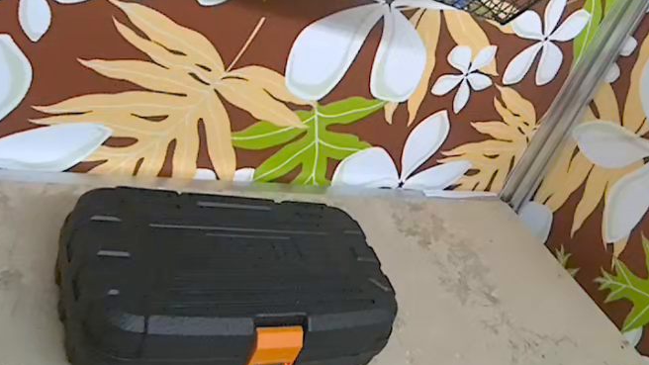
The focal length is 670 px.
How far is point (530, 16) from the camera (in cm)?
81.1
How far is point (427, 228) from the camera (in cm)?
76.2
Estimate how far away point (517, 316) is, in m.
0.708
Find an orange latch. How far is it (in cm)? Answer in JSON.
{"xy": [276, 350], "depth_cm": 44.8}
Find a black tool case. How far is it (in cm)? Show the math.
Position in the image: (217, 293)
Opposite edges: (59, 291), (393, 291)
Size in pixels = 393 - 59 = 334 px
Actual size ~ 23.4 cm
Depth = focal length * actual size / size in pixels = 670 * 23.4 / 334 = 46.9 cm
